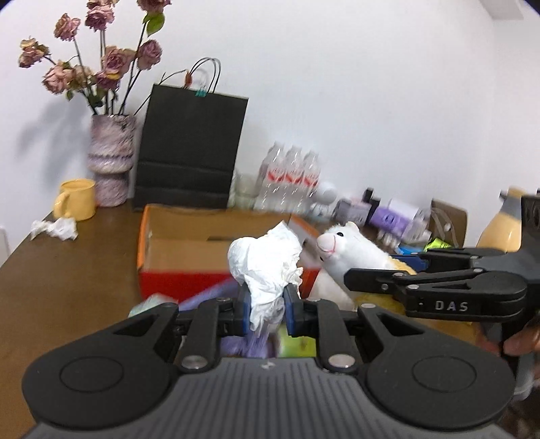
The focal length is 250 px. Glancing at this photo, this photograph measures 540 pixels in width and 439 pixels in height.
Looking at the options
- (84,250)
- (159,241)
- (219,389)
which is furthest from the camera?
(159,241)

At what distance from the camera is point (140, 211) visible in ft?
1.969

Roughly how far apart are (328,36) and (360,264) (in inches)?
33.22

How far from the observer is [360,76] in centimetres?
76.8

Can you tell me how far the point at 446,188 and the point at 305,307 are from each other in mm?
1489

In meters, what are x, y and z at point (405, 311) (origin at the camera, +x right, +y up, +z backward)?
(0.092, -0.057, -0.143)

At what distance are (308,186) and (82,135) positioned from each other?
0.744 meters

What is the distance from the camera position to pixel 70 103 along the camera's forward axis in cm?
50.3

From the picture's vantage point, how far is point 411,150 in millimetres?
975

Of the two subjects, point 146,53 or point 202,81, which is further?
point 202,81

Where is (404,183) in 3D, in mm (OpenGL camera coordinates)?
(633, 194, -1033)

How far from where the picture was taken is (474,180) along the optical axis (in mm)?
1267

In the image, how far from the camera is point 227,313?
0.100m

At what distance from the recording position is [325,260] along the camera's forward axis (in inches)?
8.54

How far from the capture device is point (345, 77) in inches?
29.66

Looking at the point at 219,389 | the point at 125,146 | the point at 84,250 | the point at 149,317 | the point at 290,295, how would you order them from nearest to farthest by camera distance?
1. the point at 219,389
2. the point at 149,317
3. the point at 290,295
4. the point at 84,250
5. the point at 125,146

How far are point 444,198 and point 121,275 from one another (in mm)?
1538

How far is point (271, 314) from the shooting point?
0.123m

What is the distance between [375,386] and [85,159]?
0.819m

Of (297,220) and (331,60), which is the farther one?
(331,60)

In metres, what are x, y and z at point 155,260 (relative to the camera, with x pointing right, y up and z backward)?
(-0.201, -0.062, -0.414)

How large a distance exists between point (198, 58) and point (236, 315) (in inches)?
29.24

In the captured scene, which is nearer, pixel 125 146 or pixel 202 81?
pixel 125 146
